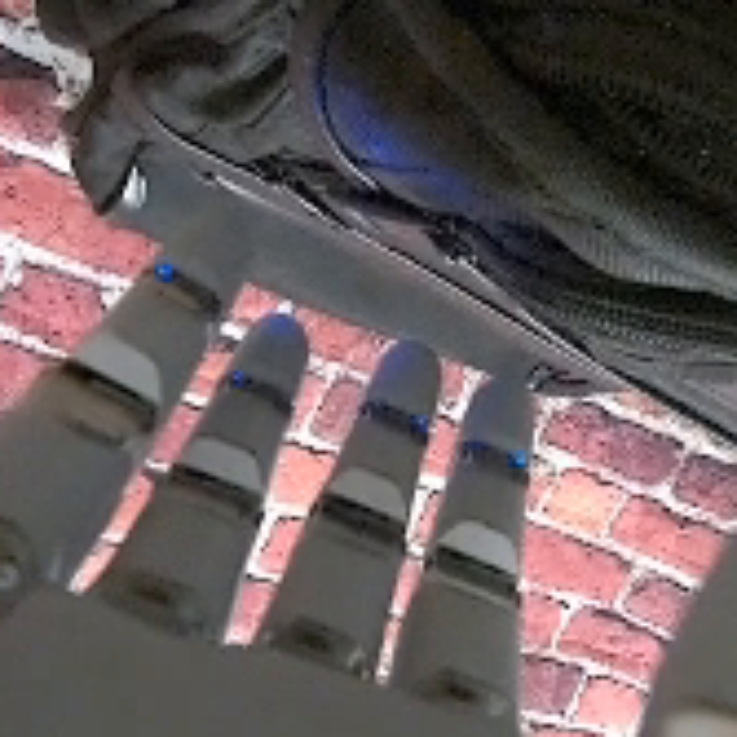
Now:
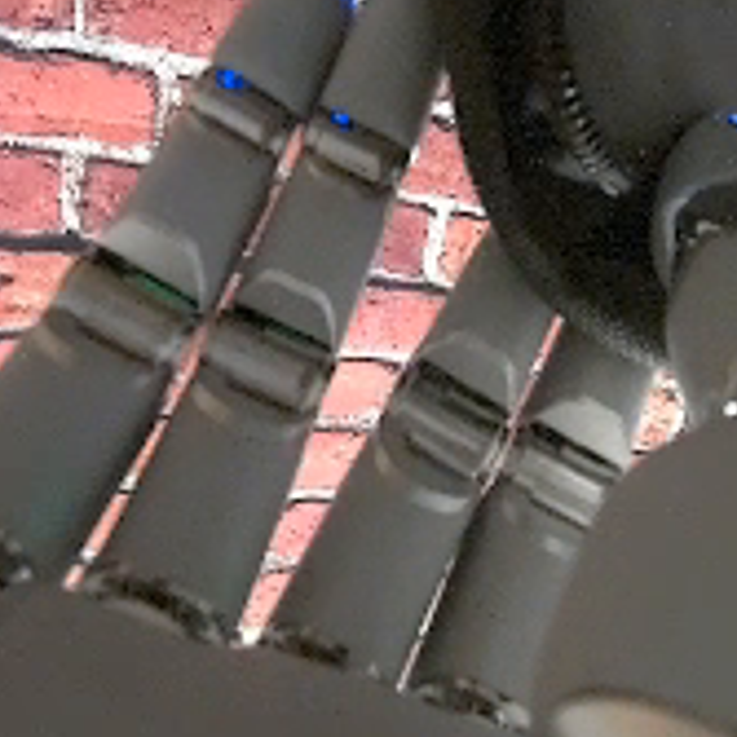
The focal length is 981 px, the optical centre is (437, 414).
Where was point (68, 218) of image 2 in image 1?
out of view
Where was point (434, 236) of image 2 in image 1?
hidden
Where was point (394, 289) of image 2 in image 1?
hidden
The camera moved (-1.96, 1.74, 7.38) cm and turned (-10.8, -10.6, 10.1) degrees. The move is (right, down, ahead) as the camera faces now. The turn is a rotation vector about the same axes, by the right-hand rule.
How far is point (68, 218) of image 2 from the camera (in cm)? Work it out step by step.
Match in image 1: out of view, so can't triangulate
Estimated depth ≈ 74.1 cm
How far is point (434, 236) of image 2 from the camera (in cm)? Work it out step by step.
Match in image 1: hidden, so can't triangulate
Estimated depth ≈ 84.3 cm
